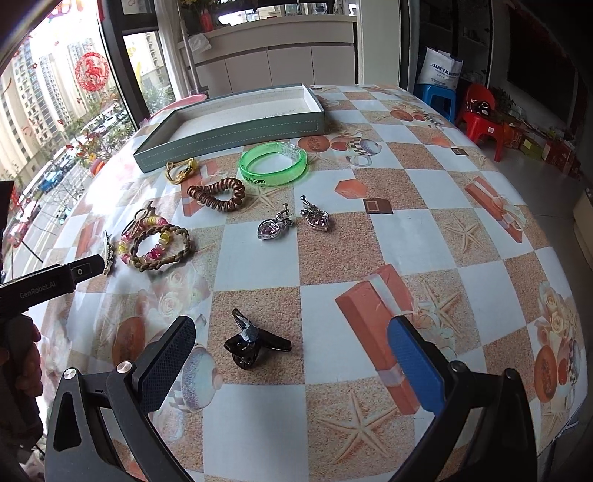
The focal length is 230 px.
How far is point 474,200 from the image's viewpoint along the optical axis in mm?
186

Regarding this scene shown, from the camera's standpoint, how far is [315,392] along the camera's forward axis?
112mm

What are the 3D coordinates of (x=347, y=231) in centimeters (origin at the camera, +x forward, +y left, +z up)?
(17.9, -4.6, 1.8)

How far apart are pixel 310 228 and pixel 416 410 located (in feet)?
0.507

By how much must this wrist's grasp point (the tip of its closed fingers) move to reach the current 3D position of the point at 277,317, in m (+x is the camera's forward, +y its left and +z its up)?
(0.014, 0.010, -0.005)

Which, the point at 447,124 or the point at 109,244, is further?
the point at 447,124

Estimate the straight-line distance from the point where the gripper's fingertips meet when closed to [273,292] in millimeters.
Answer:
30

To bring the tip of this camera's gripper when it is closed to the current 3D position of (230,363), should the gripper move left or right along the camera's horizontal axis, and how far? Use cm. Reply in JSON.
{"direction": "left", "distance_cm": 3.9}

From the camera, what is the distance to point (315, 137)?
279 mm

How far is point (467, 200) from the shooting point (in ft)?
0.612

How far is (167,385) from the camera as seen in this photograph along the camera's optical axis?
0.071 meters

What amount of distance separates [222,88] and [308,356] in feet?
5.638

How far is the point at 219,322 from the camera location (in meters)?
0.144

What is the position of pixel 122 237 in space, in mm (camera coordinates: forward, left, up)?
(198, 183, 17)

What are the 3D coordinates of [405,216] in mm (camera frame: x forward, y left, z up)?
(182, -102, 33)

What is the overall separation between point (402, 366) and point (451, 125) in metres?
0.427

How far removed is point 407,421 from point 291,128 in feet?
1.061

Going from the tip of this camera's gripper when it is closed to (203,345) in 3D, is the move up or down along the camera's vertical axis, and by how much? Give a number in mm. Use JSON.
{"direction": "down", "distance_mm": 25}

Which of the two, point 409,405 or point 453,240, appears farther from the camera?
point 453,240

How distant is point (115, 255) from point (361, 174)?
277mm

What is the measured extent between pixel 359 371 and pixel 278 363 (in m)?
0.048

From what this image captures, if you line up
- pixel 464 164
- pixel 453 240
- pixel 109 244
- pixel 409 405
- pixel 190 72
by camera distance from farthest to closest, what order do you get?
pixel 190 72, pixel 464 164, pixel 109 244, pixel 453 240, pixel 409 405

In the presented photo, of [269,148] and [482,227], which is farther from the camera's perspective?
[269,148]

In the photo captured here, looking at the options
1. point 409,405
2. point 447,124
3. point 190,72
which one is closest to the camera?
point 409,405

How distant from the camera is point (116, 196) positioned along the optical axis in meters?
0.262

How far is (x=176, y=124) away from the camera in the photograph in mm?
391

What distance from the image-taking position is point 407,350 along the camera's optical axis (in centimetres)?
8.3
